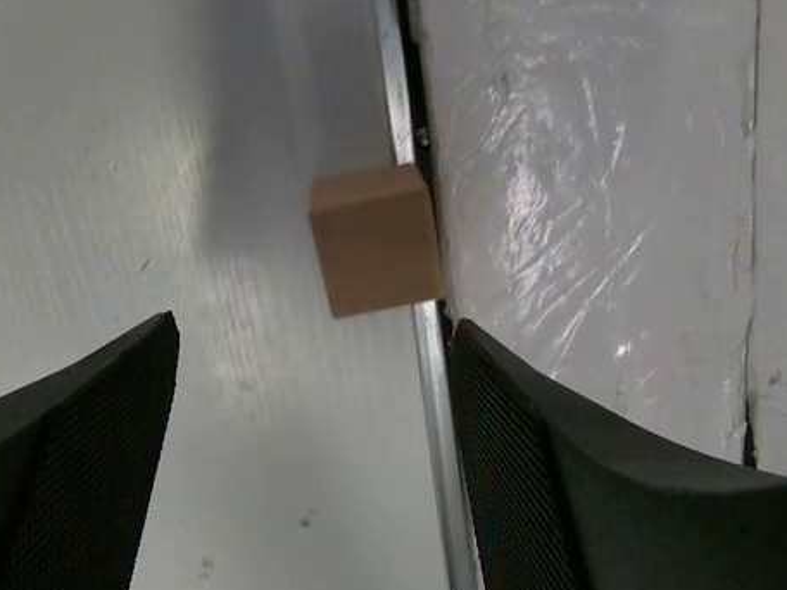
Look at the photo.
### If you cropped rows off the top of the photo one at a time, which of the glossy edge strip at pixel x=565, y=142 or the tan block at pixel x=375, y=240 would disappear first?
(1) the glossy edge strip (2) the tan block
1

### Suppose a toss meant for the glossy edge strip at pixel x=565, y=142 hit the tan block at pixel x=375, y=240 instead. Did it go wide to the left or right of the target, as seen by the camera?
(1) left (2) right
1

### Which one, the glossy edge strip at pixel x=565, y=142 or the tan block at pixel x=375, y=240, is not the rightmost of the two?
(1) the tan block (2) the glossy edge strip
1

